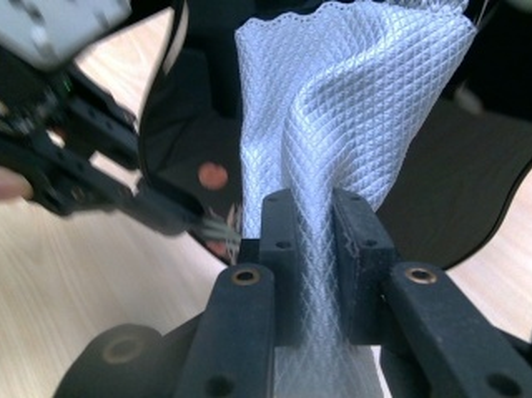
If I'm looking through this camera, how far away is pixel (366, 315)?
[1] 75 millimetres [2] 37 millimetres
[1] 75 millimetres
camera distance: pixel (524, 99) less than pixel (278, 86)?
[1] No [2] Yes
[1] No
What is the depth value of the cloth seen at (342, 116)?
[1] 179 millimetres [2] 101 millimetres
[2] 101 millimetres
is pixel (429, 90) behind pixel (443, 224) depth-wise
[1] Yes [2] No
[2] No
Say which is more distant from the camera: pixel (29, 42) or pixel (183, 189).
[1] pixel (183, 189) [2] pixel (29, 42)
[1] pixel (183, 189)
